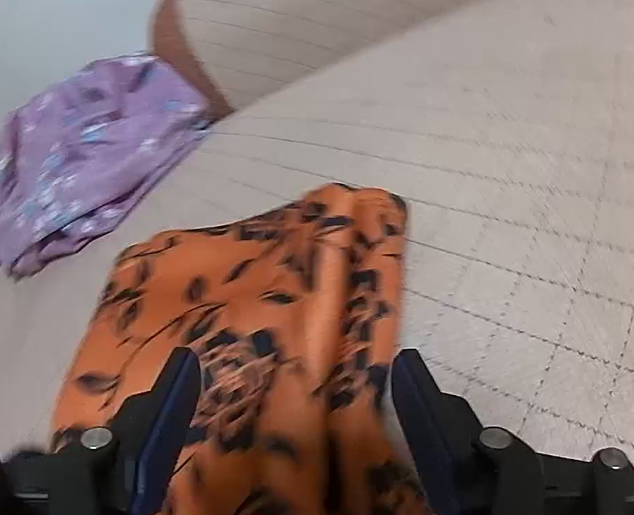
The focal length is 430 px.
sensor-to-spot at pixel <399, 21> distance (cm): 51.6
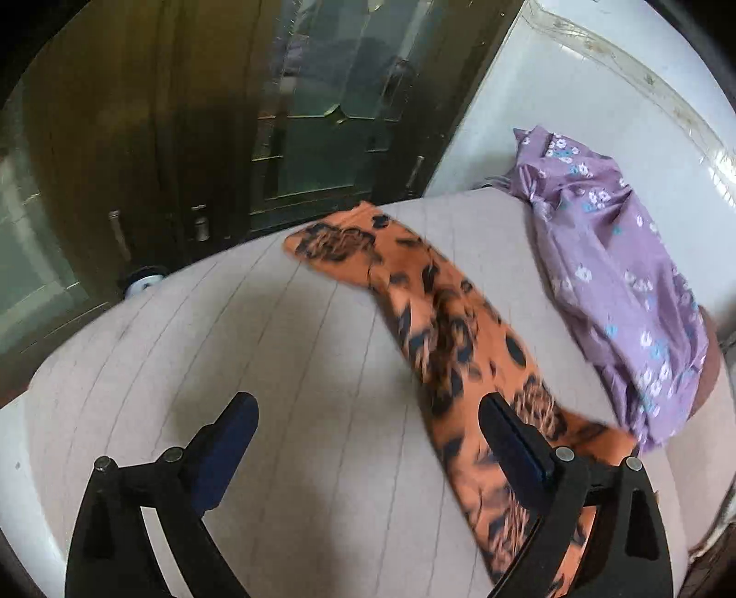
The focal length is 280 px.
sensor-to-spot at pixel <503, 133> distance (cm): 67.2
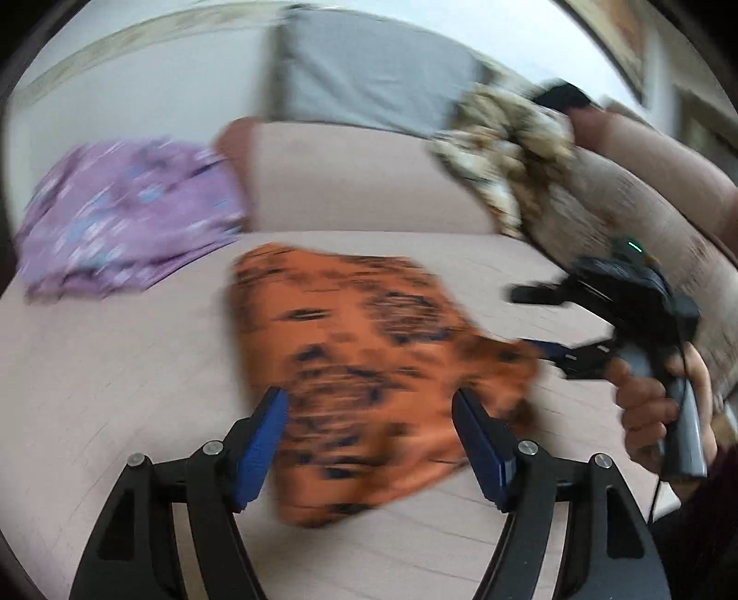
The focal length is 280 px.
sensor-to-spot at pixel <565, 209> distance (cm): 58.3
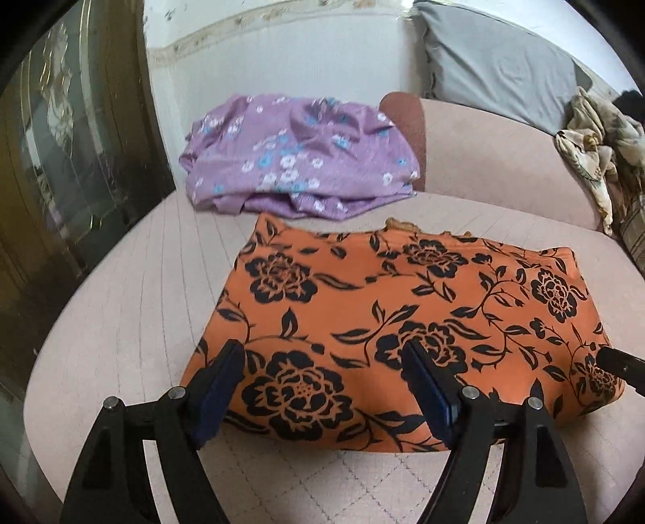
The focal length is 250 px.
sensor-to-spot at pixel <380, 461> distance (cm): 13.2
